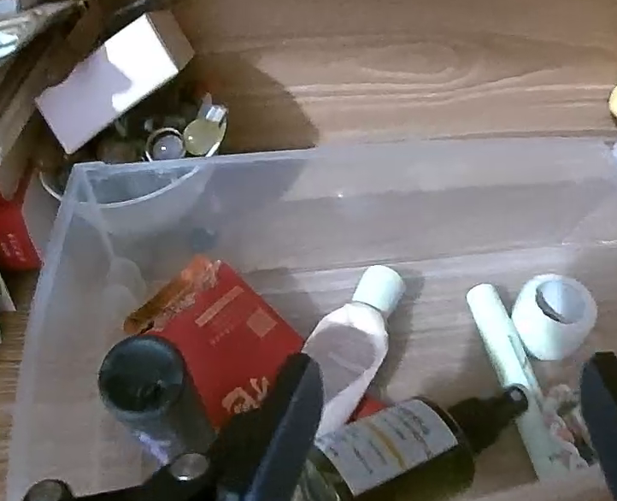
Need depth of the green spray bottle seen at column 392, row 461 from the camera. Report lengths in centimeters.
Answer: About 15.8 centimetres.
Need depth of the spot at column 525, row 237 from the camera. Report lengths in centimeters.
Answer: About 27.7 centimetres.
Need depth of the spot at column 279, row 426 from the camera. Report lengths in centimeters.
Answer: About 9.5 centimetres.
